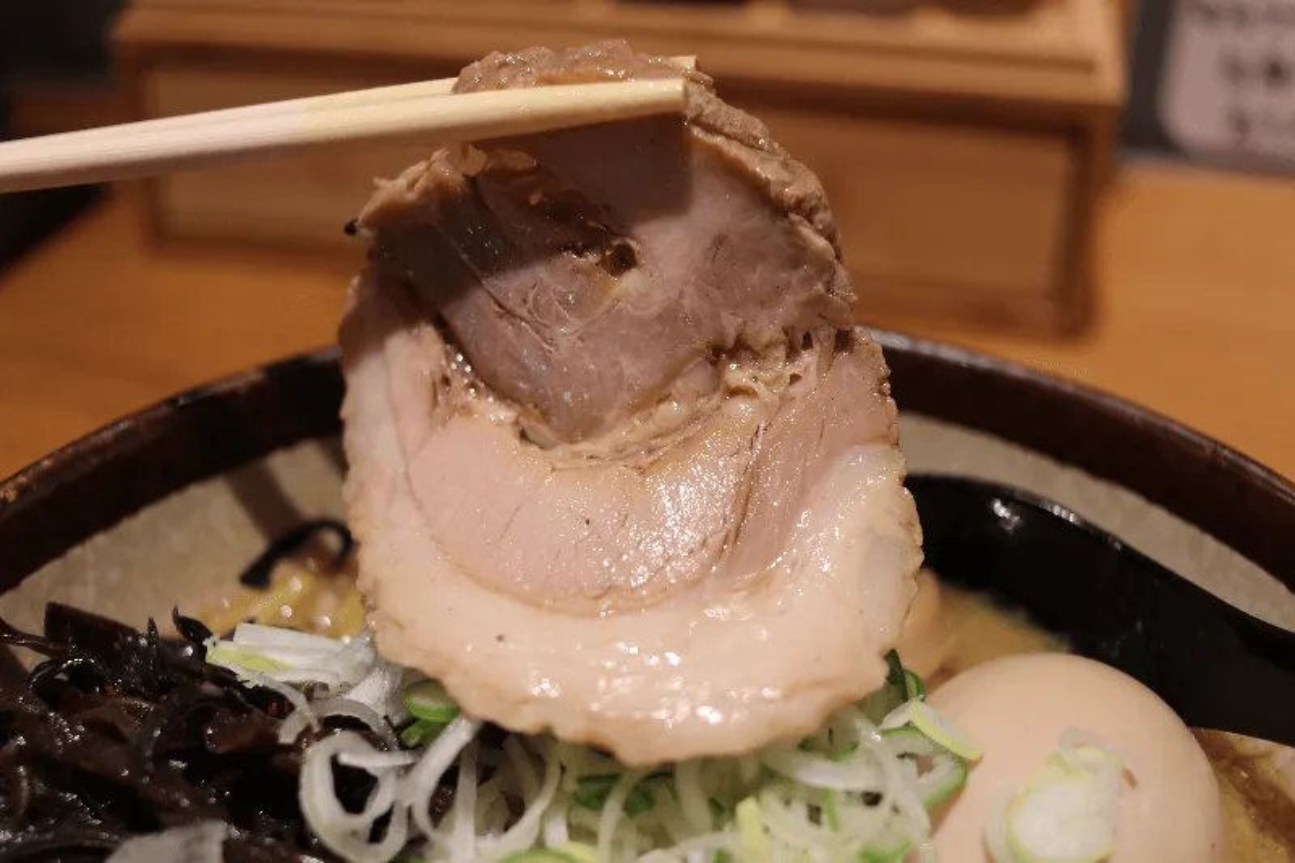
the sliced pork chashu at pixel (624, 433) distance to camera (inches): 9.5
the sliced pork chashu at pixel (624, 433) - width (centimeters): 7.6
